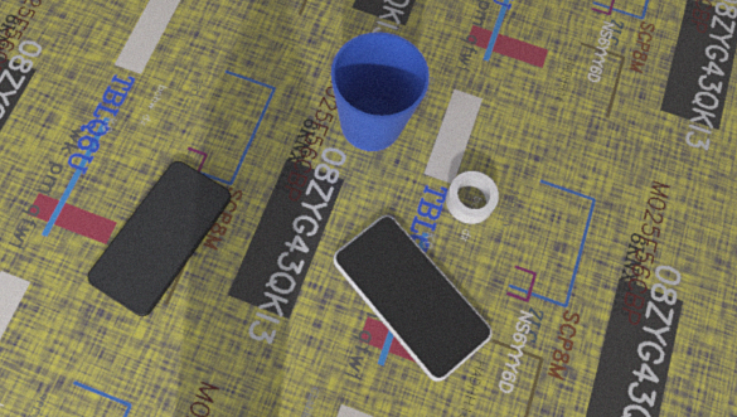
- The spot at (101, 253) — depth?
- 73.5 centimeters
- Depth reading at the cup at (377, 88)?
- 79.7 centimeters
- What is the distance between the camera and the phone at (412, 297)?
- 73.7 centimeters
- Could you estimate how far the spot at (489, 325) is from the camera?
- 73.5 centimeters
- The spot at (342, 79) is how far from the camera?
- 74.9 centimeters
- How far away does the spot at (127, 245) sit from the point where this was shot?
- 73.2 centimeters
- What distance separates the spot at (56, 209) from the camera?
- 74.6 centimeters
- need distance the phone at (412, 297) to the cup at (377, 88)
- 21.7 centimeters
